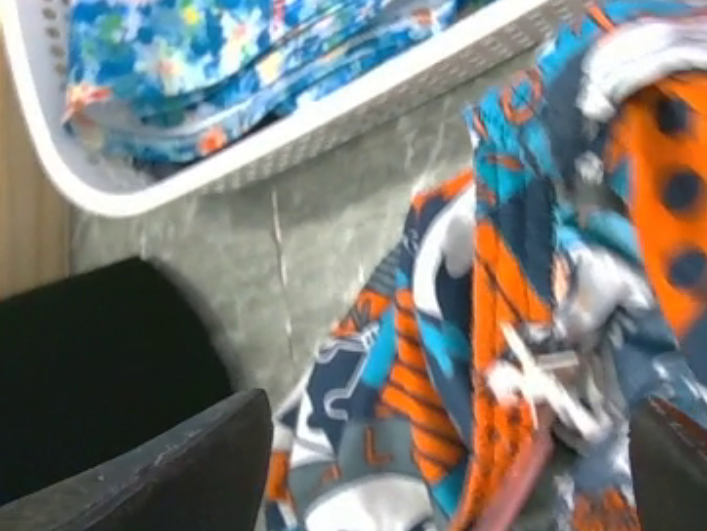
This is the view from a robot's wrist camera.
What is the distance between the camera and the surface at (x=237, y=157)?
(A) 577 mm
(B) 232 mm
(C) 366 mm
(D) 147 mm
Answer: (C) 366 mm
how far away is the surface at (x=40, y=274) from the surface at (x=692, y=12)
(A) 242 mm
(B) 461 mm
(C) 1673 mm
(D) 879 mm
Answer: (B) 461 mm
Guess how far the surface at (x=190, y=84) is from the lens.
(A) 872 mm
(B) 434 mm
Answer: (B) 434 mm
